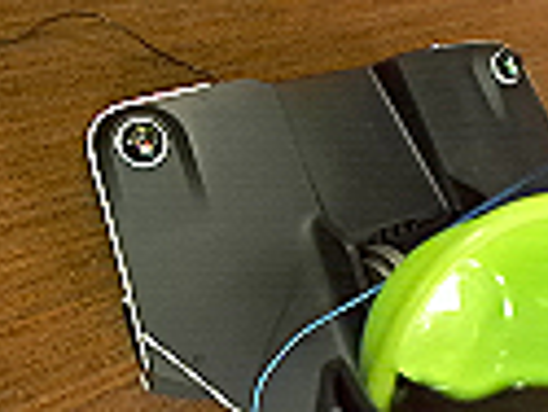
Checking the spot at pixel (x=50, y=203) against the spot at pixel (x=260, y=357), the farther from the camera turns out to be the spot at pixel (x=50, y=203).
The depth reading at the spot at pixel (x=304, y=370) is 410 mm.
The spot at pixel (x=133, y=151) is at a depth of 439 mm.
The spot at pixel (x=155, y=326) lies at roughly 402 mm from the camera.
